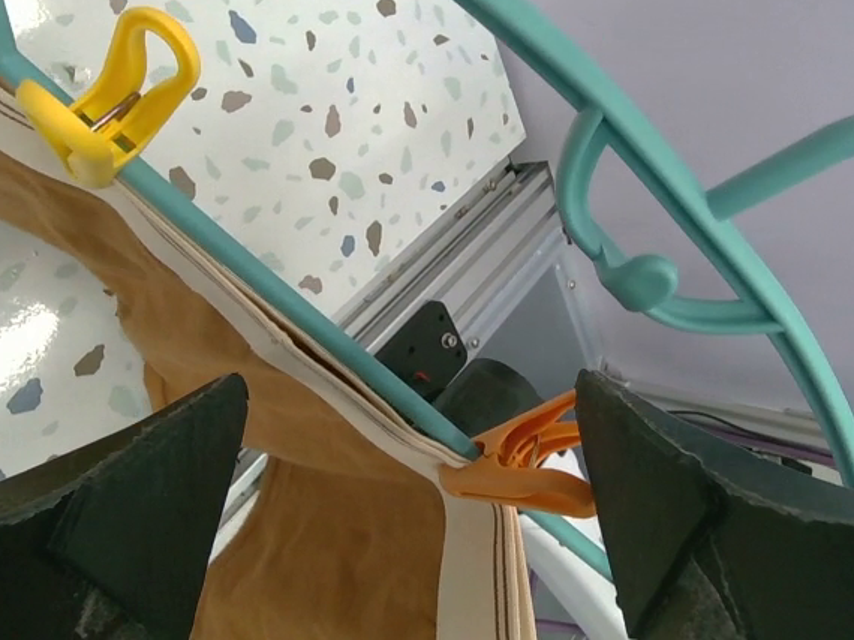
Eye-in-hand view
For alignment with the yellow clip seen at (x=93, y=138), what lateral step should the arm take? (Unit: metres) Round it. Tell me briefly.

About 0.07 m left, I think.

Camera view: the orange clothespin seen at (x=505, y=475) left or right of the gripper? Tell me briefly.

From what I can see, right.

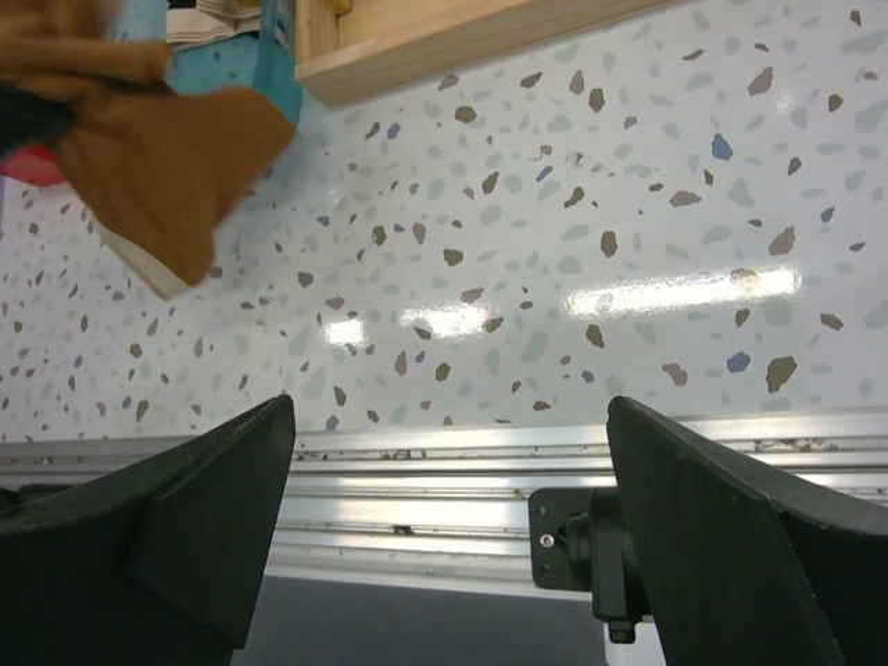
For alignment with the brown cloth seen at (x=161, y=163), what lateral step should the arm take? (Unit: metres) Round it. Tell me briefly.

About 0.21 m left, I think.

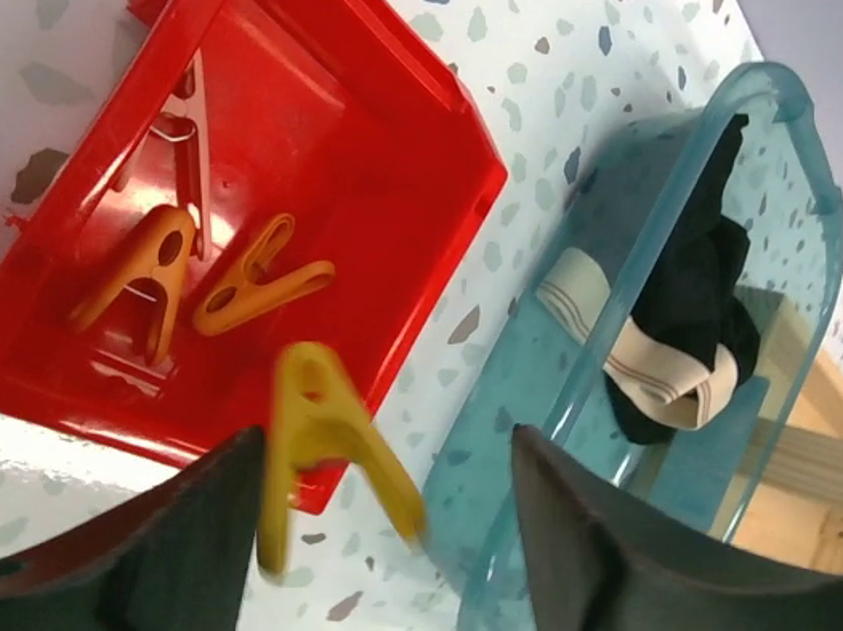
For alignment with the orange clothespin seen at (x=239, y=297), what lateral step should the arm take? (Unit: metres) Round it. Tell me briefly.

About 0.06 m left, I think.

